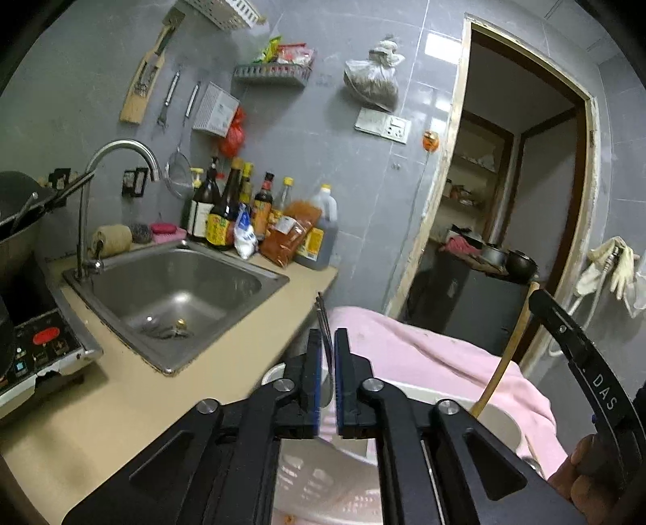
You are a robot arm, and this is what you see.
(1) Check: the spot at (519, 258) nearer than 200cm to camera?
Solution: yes
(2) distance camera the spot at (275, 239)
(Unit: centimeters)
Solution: 70.4cm
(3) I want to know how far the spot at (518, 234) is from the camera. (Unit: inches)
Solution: 53.7in
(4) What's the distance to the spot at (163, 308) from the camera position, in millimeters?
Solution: 559mm
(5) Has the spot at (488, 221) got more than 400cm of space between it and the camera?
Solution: no
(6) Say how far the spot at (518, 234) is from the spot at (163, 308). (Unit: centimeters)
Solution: 202.8cm
